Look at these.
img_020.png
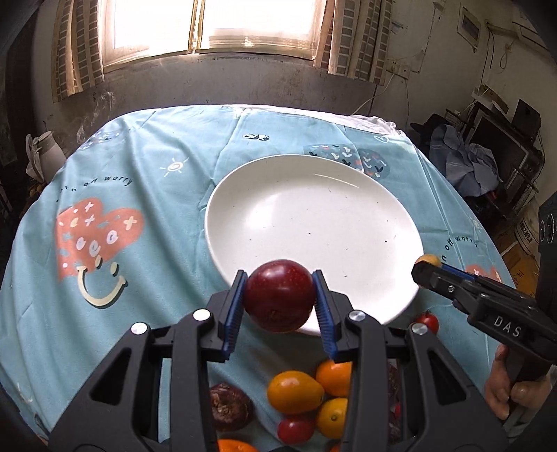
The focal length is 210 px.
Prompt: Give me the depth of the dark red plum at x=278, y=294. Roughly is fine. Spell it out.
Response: ten centimetres

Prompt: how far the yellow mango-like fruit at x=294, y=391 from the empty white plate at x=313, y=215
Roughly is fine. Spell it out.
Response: twenty centimetres

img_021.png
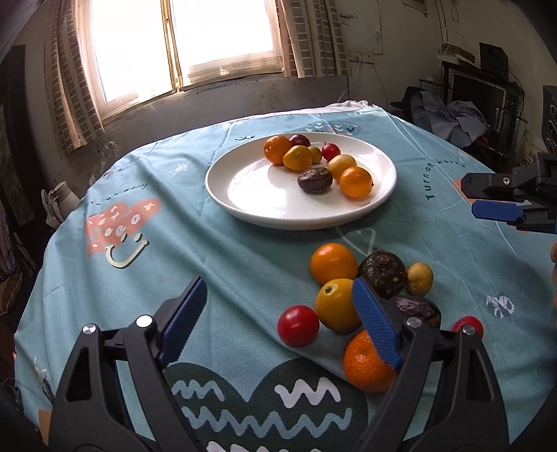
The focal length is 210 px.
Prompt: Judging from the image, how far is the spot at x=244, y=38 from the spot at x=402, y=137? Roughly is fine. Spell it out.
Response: ninety-six centimetres

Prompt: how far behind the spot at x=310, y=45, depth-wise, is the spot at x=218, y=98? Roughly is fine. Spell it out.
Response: twenty-four centimetres

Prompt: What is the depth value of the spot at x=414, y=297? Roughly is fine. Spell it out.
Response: eleven centimetres

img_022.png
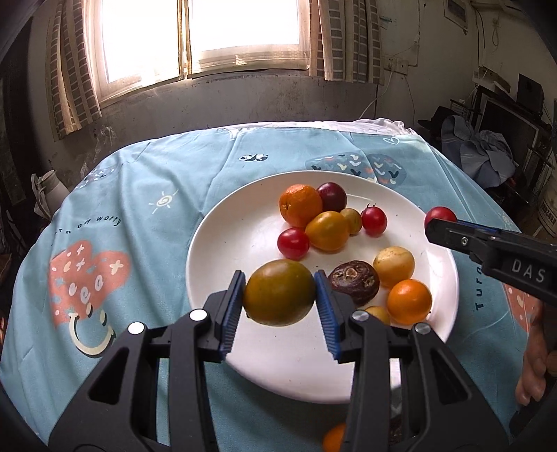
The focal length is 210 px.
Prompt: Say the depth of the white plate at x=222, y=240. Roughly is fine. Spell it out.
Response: twenty-one centimetres

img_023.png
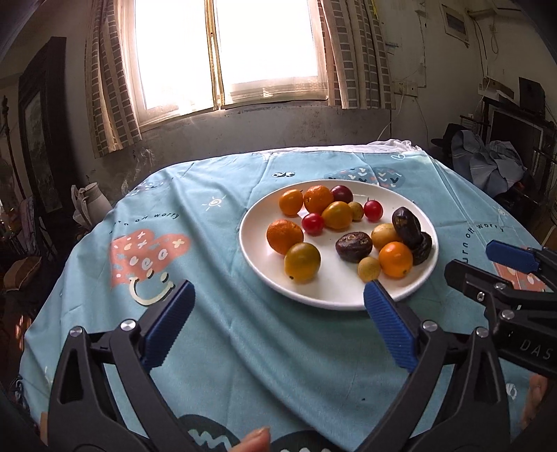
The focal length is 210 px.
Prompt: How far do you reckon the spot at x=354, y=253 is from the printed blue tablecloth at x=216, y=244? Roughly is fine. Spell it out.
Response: eighteen centimetres

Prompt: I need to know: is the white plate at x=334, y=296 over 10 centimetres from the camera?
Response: yes

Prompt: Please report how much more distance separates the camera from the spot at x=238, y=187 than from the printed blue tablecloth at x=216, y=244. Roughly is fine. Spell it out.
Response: fourteen centimetres

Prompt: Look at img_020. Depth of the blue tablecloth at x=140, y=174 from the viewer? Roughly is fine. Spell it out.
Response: twenty-five centimetres

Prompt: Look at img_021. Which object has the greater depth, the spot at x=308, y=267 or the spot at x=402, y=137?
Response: the spot at x=402, y=137

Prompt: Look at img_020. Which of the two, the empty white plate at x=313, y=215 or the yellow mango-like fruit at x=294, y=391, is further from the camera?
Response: the empty white plate

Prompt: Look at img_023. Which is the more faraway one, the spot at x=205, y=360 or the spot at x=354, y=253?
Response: the spot at x=354, y=253

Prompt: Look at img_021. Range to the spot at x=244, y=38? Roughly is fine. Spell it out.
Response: seventy-eight centimetres

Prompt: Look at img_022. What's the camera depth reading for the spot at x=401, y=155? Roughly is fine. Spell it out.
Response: thirty-five centimetres

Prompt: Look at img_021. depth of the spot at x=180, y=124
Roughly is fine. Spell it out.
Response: ninety-five centimetres

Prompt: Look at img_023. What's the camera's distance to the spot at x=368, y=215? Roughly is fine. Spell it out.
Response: twenty-nine centimetres

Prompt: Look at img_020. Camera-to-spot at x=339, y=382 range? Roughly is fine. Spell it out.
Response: twelve centimetres

